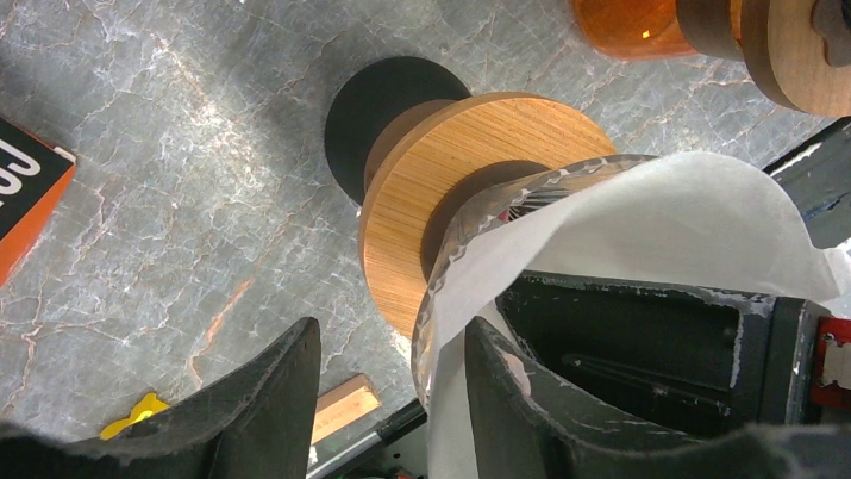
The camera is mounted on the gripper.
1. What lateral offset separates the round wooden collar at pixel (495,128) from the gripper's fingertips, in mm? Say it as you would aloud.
Thirty-three millimetres to the right.
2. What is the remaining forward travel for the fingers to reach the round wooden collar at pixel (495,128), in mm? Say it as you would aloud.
Fifty-five millimetres.
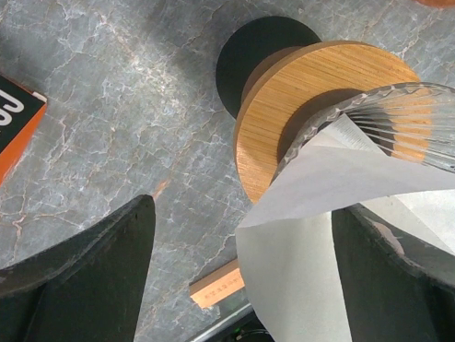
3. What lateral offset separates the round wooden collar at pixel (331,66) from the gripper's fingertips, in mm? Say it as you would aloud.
Forty millimetres to the right.
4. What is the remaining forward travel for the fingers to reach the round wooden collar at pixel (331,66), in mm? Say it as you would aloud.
Sixty-one millimetres.
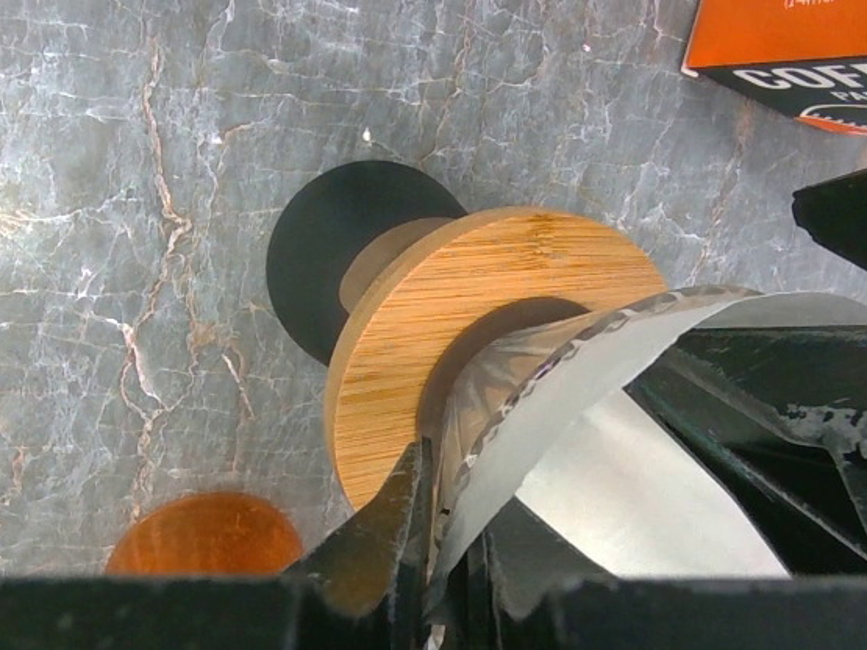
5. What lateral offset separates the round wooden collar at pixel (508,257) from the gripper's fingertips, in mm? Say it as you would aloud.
Fourteen millimetres to the right.
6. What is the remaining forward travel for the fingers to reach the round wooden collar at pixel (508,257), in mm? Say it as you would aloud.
Thirty-seven millimetres.
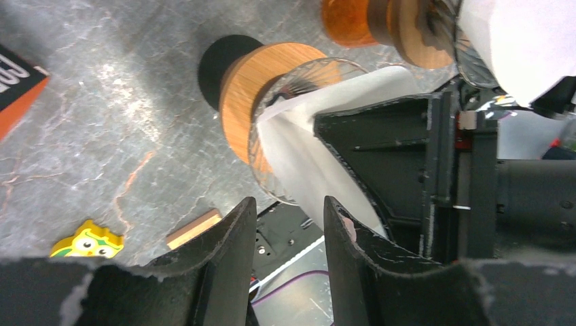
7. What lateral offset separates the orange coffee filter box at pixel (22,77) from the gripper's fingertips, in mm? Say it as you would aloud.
Two hundred nine millimetres to the left.
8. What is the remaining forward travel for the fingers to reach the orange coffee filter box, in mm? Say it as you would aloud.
One hundred nineteen millimetres.
